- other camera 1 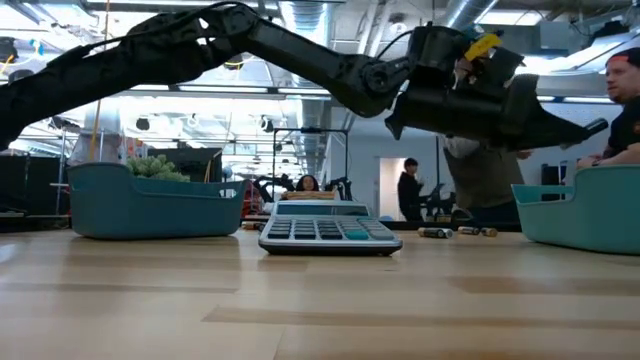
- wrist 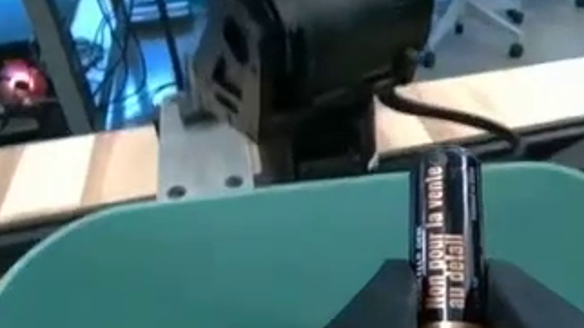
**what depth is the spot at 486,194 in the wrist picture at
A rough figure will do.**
It's 21 centimeters away.

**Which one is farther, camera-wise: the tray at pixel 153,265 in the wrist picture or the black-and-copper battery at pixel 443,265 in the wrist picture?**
The tray is the more distant one.

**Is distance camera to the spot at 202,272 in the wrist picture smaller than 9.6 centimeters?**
no

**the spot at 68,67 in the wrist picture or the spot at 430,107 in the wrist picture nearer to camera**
The spot at 430,107 in the wrist picture.

